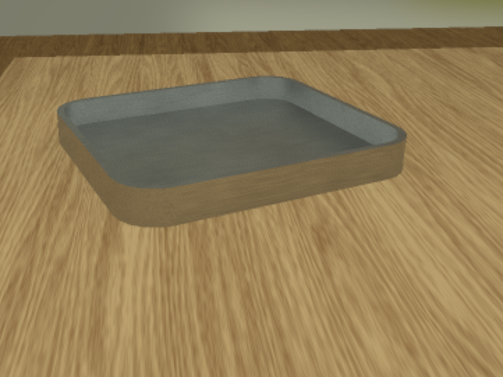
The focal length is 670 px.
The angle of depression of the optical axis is 25 degrees.
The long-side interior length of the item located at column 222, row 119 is 17.1 cm.
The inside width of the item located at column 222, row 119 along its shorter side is 15.1 cm.
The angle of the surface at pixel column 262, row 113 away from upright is 90 degrees.
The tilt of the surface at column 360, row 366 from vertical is 90 degrees.
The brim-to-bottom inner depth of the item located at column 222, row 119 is 1.7 cm.
